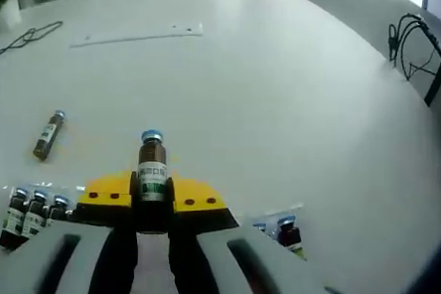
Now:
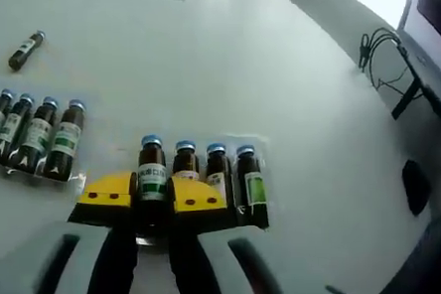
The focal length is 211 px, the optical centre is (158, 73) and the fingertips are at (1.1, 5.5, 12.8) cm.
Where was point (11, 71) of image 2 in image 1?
[38, 160]
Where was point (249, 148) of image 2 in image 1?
[291, 219]
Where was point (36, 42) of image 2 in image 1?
[56, 125]
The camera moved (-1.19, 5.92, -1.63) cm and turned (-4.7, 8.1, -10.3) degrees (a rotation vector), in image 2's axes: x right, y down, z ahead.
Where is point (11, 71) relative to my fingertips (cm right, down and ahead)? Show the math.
Match in image 1: (38, 160)
Lens distortion: too large to triangulate
Depth: about 20.3 cm
Right of the camera: about -17.3 cm
Down from the camera: about -0.3 cm
From the fingertips = (right, down, depth) - fingertips = (-17.3, -0.3, 20.3) - (1.1, 5.5, 12.8) = (-18.4, -5.8, 7.5) cm
Would the fingertips close on that exact spot? no
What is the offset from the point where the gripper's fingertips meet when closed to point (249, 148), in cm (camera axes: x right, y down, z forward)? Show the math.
Match in image 1: (291, 219)
Lens distortion: too large to triangulate
Depth: about 14.8 cm
Right of the camera: about 7.2 cm
Down from the camera: about 5.9 cm
From the fingertips = (right, down, depth) - fingertips = (7.2, 5.9, 14.8) - (1.1, 5.5, 12.8) = (6.1, 0.4, 2.0) cm
Would the fingertips close on that exact spot? no
